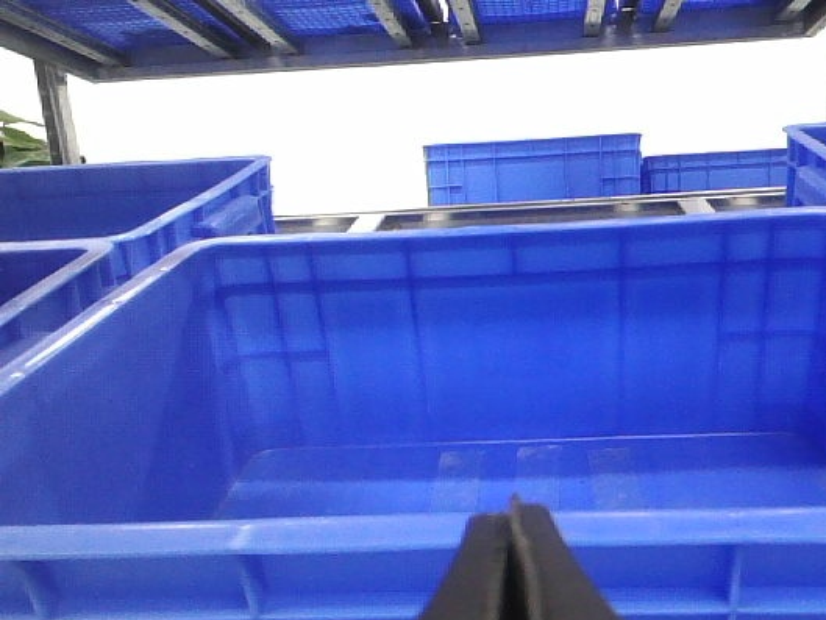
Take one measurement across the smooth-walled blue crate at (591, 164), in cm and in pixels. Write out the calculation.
Real span ≈ 39.1 cm
Opposite edges: (427, 176), (639, 163)
Span in pixels = √((639 − 427)² + (176 − 163)²) = 212 px
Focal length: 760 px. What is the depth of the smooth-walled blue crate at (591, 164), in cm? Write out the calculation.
Depth = focal length × real span / span in pixels = 760 × 39.1 / 212 = 140.2 cm
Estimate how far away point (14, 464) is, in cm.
31.5
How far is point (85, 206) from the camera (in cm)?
82.5
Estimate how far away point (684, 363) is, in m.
0.51
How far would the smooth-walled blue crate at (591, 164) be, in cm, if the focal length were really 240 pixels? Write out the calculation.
Depth = focal length × real span / span in pixels = 240 × 39.1 / 212 = 44.3 cm
